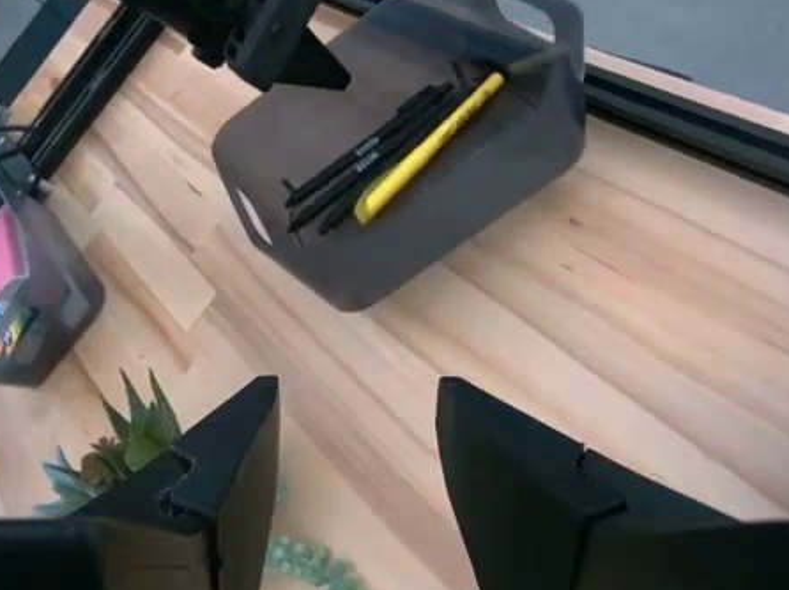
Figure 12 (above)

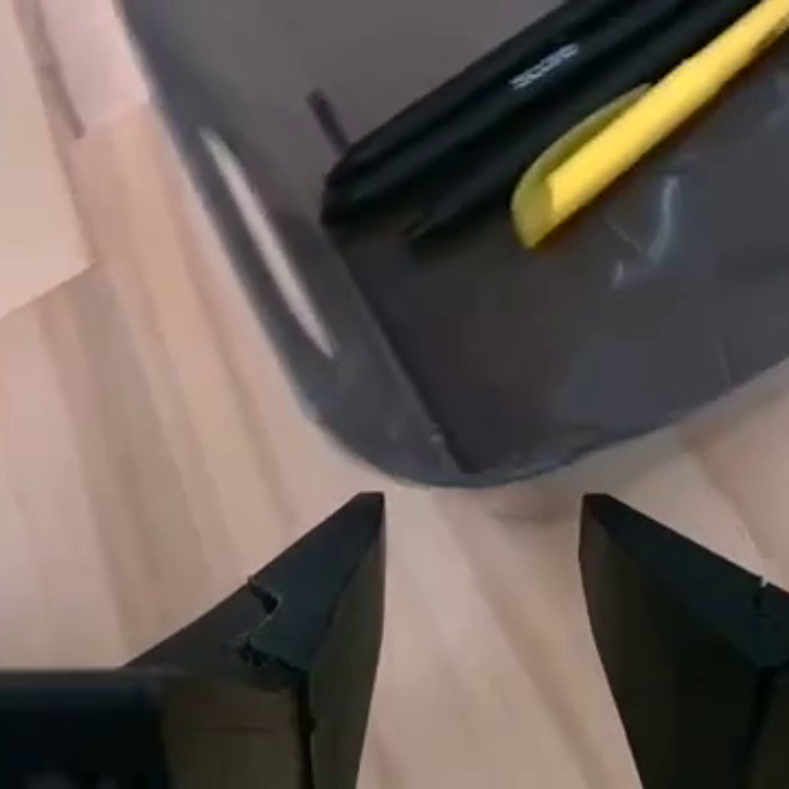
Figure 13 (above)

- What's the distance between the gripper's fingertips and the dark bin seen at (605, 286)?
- 9.1 cm.
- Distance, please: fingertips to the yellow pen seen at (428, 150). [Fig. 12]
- 26.2 cm.
